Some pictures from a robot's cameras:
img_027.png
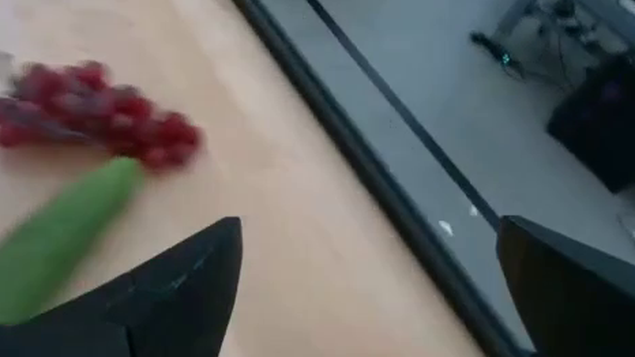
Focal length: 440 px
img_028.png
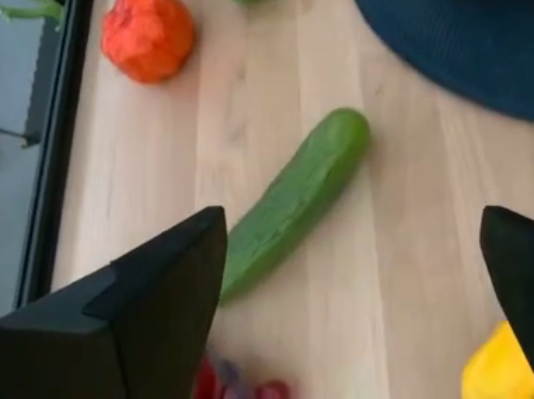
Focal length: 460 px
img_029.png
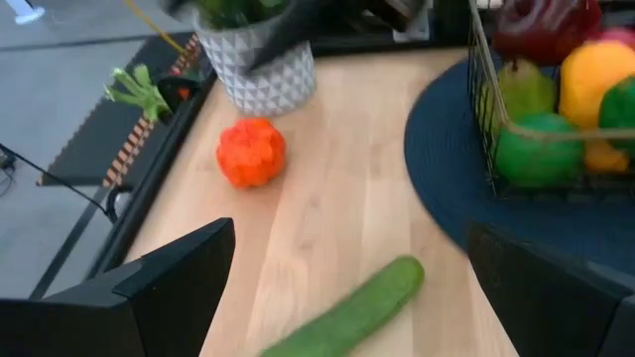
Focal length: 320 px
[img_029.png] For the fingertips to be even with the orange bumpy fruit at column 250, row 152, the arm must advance 23 centimetres.
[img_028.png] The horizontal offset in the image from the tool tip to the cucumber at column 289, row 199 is 2 centimetres left.
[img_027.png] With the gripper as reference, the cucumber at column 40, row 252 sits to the left.
